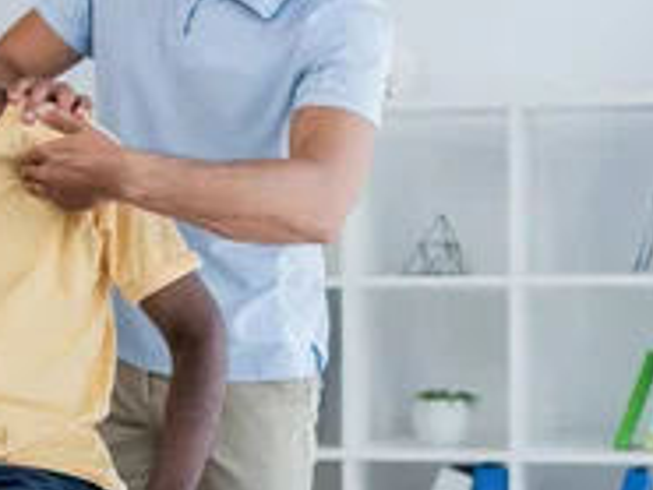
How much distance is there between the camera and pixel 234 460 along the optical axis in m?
2.36

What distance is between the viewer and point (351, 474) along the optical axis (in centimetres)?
350

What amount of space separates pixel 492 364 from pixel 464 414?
0.59ft

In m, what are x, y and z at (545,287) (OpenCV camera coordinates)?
(0.35, 0.07, 3.64)

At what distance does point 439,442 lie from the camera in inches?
140

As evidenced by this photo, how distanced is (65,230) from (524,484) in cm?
147

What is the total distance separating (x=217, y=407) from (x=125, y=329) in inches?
7.2

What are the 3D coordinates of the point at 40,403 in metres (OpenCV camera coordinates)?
(-0.27, 0.15, 2.17)

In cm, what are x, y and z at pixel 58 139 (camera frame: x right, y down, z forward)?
(-26, -10, 218)

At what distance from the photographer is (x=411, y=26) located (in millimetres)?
3698

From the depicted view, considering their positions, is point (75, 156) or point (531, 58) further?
point (531, 58)

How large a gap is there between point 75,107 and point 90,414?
298 millimetres

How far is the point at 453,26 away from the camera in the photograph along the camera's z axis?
3.68m

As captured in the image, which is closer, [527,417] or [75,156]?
[75,156]

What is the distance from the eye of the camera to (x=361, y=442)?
11.6 feet

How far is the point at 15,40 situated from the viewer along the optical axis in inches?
97.6

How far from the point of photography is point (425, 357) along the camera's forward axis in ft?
12.3

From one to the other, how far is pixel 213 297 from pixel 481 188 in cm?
149

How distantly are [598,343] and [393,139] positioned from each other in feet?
1.53

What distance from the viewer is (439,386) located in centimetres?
373

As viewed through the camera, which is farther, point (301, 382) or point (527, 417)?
point (527, 417)
